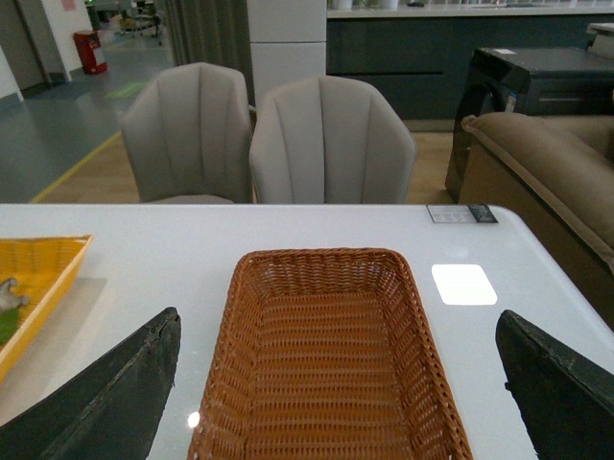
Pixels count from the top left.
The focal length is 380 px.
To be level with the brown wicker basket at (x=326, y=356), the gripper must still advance 0.264 metres.
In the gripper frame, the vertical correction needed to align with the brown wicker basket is 0.305 metres down.
